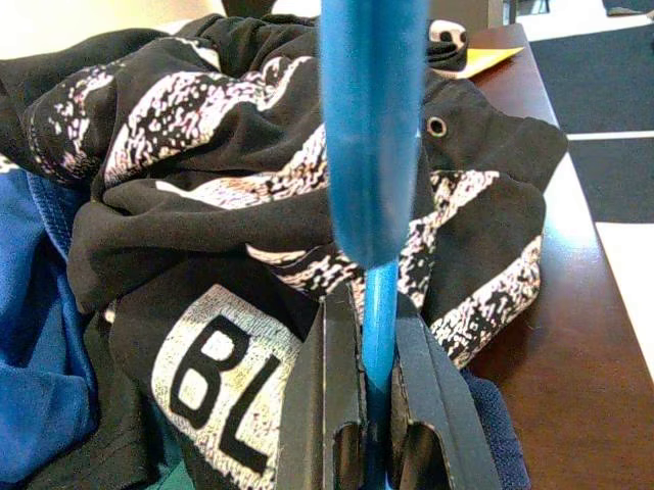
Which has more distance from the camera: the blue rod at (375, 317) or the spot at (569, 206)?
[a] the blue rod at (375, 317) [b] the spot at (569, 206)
b
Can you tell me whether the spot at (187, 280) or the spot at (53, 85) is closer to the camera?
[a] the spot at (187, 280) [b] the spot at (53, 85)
a
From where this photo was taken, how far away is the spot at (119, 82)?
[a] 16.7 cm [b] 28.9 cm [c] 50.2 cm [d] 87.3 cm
a
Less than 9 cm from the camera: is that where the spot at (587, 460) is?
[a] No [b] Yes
a
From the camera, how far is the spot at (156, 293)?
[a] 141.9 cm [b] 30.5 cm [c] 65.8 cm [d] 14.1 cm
d
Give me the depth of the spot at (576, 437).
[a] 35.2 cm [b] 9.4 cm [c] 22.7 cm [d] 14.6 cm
d
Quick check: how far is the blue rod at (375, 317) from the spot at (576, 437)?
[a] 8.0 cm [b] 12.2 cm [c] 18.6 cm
b
